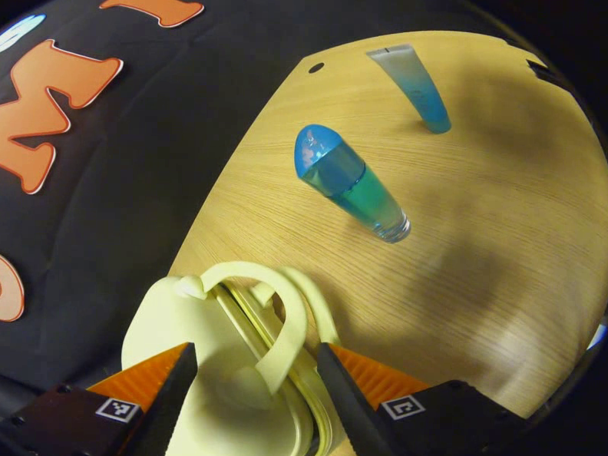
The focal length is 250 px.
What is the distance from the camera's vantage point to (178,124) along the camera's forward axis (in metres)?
0.489

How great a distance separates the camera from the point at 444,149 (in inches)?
9.08

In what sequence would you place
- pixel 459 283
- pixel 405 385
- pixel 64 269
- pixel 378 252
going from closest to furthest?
pixel 405 385 → pixel 459 283 → pixel 378 252 → pixel 64 269

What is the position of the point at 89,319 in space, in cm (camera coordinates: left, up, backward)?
(56.5, -28.0, -42.7)

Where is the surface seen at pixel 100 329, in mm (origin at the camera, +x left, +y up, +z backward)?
(551, -322, -449)

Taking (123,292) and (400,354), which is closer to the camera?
(400,354)

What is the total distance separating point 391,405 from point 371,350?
147 mm

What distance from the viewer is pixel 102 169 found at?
403mm

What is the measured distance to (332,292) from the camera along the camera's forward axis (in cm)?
25.7

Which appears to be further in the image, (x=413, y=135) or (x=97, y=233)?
(x=97, y=233)

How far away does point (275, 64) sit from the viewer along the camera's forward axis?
589 millimetres

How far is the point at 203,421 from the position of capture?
0.321 feet

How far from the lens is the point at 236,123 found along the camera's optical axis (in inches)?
23.55

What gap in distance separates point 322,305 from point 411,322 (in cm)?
8.8

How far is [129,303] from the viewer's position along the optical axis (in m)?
0.524

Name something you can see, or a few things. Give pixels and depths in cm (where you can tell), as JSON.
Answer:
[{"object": "wooden worktop", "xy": [478, 285]}, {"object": "rounded blue cap", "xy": [318, 147]}, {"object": "translucent blue tube", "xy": [411, 85], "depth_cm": 18.9}, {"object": "small suitcase", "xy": [217, 392], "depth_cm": 11.5}]

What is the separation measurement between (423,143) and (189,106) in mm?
524

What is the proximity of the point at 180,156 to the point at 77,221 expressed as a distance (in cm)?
31.8
